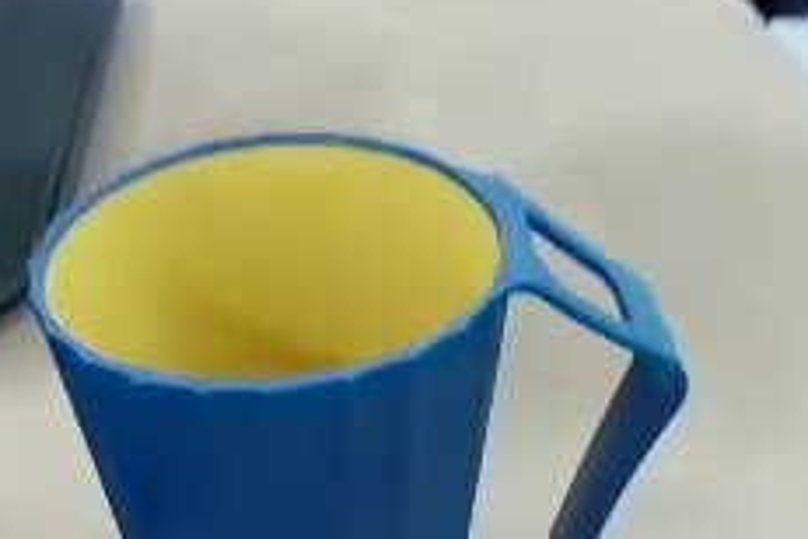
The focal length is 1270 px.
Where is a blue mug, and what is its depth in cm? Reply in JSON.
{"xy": [267, 306], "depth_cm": 24.8}
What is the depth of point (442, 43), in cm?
53.8
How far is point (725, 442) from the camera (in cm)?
33.1
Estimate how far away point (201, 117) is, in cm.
49.4
